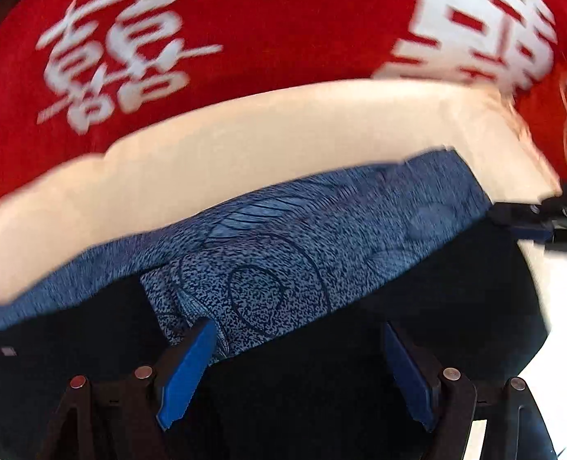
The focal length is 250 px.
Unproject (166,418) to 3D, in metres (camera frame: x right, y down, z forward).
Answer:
(-0.036, 0.054, 0.052)

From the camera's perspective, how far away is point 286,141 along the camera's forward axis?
0.203m

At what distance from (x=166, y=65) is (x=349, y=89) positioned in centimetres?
17.6

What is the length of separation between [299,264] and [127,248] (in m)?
0.112

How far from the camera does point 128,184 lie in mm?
199

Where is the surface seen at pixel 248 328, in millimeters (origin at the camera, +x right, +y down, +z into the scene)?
(-16, 44, 107)

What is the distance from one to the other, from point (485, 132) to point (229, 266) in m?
0.335

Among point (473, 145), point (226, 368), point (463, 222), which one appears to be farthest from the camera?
point (473, 145)

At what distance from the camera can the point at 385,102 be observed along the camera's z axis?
0.737ft

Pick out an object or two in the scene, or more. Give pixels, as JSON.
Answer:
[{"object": "red cloth", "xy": [214, 37]}]

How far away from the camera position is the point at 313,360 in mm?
102

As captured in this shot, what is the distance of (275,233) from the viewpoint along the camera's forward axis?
12.0 cm

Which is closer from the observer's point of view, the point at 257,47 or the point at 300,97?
the point at 257,47

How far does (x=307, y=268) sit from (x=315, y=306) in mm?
18

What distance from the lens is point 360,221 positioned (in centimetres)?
12.1

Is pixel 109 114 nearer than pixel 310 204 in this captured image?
No

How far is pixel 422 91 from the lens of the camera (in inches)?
9.38

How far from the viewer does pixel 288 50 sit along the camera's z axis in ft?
0.611
